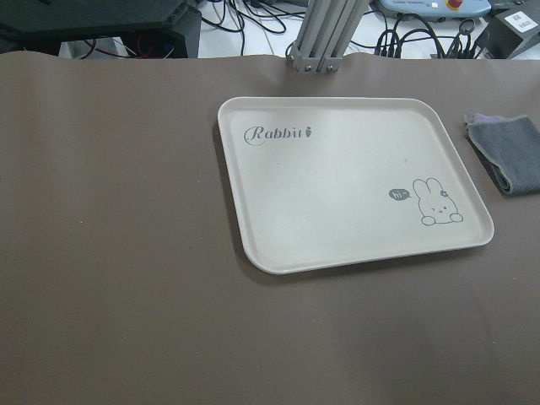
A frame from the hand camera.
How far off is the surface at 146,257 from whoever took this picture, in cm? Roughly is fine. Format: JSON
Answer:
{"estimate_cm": 36}
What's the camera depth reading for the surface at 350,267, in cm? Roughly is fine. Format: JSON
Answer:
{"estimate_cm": 40}
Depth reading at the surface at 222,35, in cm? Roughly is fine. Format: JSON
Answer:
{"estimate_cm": 69}
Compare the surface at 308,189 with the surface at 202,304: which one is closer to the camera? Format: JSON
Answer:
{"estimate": "surface at 202,304"}
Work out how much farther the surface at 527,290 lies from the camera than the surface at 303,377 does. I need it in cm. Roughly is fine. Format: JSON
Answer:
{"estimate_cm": 10}
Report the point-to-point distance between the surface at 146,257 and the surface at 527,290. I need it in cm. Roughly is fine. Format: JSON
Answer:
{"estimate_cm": 42}
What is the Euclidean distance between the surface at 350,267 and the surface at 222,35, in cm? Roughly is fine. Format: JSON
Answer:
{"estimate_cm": 49}
